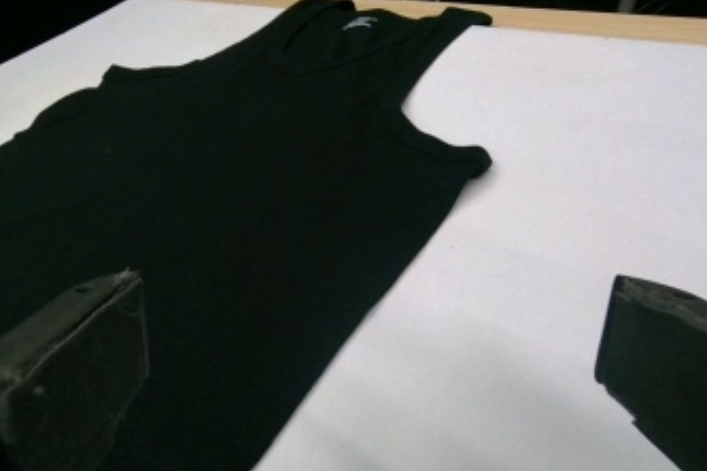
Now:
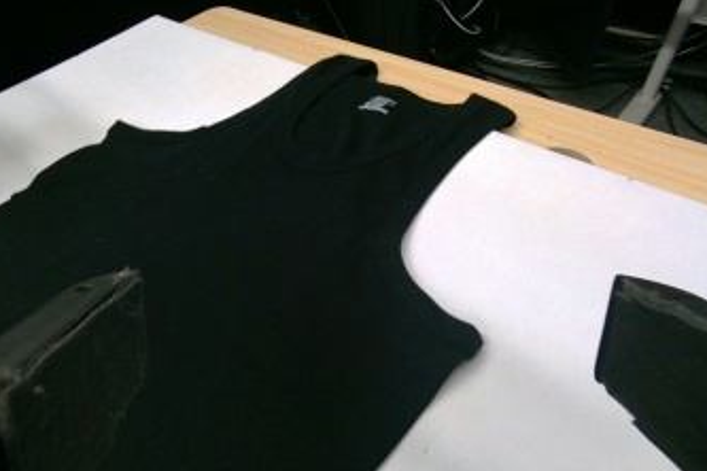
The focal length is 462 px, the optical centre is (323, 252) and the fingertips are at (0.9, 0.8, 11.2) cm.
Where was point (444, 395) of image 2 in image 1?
[462, 205]
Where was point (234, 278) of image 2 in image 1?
[244, 155]
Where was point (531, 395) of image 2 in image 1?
[544, 192]
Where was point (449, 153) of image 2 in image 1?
[434, 44]
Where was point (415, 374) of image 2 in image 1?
[432, 192]
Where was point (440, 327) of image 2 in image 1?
[448, 155]
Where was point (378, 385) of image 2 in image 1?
[397, 204]
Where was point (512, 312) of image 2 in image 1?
[515, 138]
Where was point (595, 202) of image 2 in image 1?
[578, 57]
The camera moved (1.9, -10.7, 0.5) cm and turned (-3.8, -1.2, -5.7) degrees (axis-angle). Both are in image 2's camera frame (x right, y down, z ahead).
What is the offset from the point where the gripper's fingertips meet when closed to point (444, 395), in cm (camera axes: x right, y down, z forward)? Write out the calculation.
Match in image 1: (462, 205)
Lens distortion: small
With the camera's turn undone = (462, 205) rotated by (3.8, 1.2, 5.7) degrees = (479, 188)
Shift in y = 188 - 395 = -207 px
Pixels from centre = 188 - 252 = -64 px
Depth = (focal length * move down - pixels from centre * move ahead) / shift = (462 * (-10.7) - (-64) * 0.5) / (-207) = (-4943.4 - (-32)) / (-207) = -4911.4 / (-207) = 23.7 cm
Right of the camera = (x - centre x) * depth / focal length = (444 - 323) * 23.7 / 462 = 6.2 cm
Down from the camera = (y - centre y) * depth / focal length = (395 - 252) * 23.7 / 462 = 7.3 cm
Offset = (right, down, depth) - fingertips = (6.2, 7.3, 23.7) - (0.9, 0.8, 11.2) = (5.3, 6.5, 12.5) cm
Is that point where the fingertips would close? no
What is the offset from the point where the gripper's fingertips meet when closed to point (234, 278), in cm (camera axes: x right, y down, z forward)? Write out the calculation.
Match in image 1: (244, 155)
Lens distortion: small
With the camera's turn undone = (244, 155) rotated by (3.8, 1.2, 5.7) degrees = (264, 116)
Shift in y = 116 - 278 = -162 px
Pixels from centre = 116 - 252 = -136 px
Depth = (focal length * move down - pixels from centre * move ahead) / shift = (462 * (-10.7) - (-136) * 0.5) / (-162) = (-4943.4 - (-68)) / (-162) = -4875.4 / (-162) = 30.1 cm
Right of the camera = (x - centre x) * depth / focal length = (234 - 323) * 30.1 / 462 = -5.8 cm
Down from the camera = (y - centre y) * depth / focal length = (278 - 252) * 30.1 / 462 = 1.7 cm
Offset = (right, down, depth) - fingertips = (-5.8, 1.7, 30.1) - (0.9, 0.8, 11.2) = (-6.7, 0.9, 18.9) cm
Is that point where the fingertips would close? no
